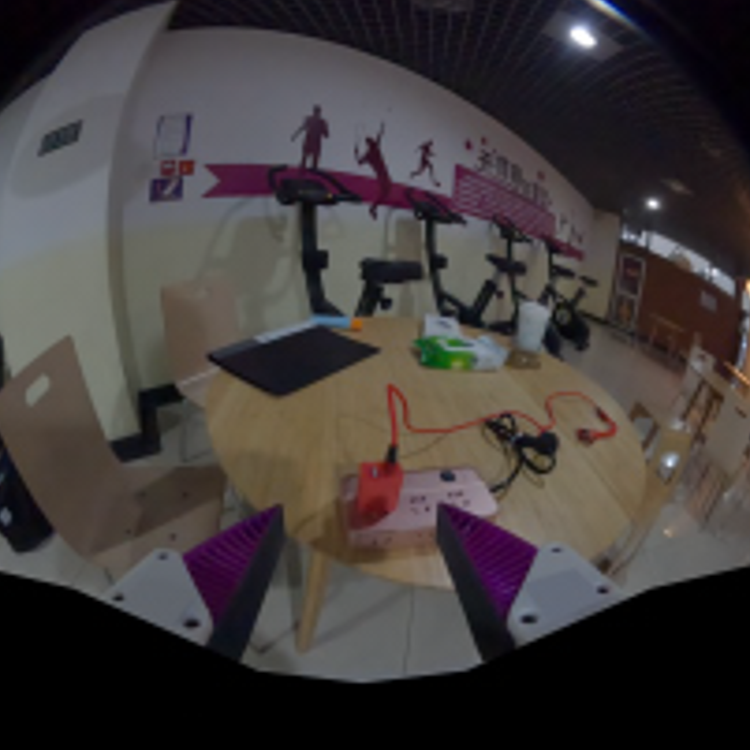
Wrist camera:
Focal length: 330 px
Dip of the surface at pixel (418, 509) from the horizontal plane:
2°
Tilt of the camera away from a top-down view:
65°
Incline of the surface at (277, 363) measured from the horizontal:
4°
